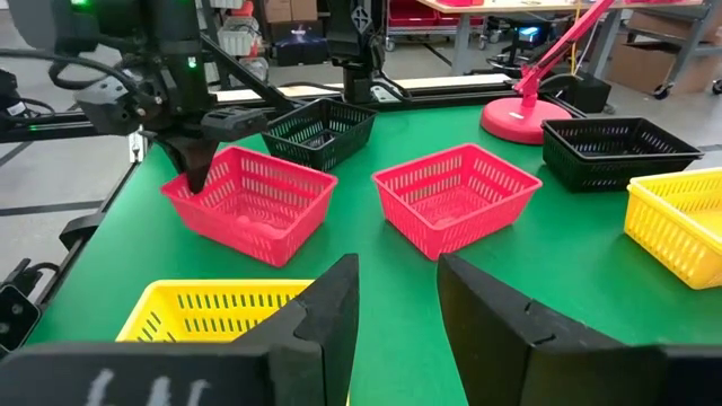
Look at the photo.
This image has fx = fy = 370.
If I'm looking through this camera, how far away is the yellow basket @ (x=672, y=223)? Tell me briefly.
Somewhere near 0.332 m.
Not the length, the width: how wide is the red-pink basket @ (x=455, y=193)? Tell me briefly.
0.160 m, roughly.
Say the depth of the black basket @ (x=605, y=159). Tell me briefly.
Somewhere near 0.421 m.
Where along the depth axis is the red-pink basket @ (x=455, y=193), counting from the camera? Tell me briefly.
That's 0.462 m.
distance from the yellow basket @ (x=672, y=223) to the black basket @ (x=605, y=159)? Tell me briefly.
0.114 m or so.
